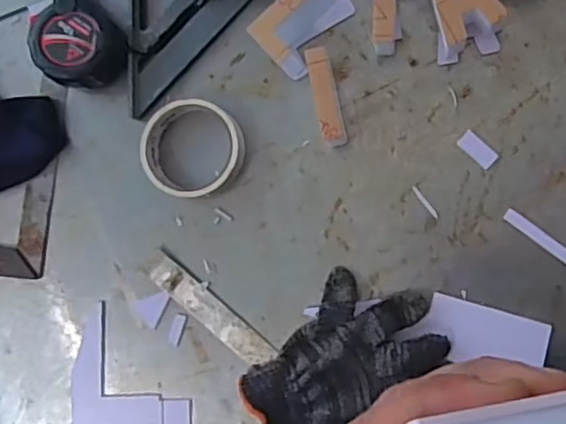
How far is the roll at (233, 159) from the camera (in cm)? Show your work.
Opposite edges: (139, 148), (246, 148)
Real size ≈ 9.7 cm
Size in pixels = 246 - 139 = 107 px
Focal length ≈ 650 px
Distance from the camera = focal length × real size / size in pixels = 650 × 9.7 / 107 = 58.9 cm
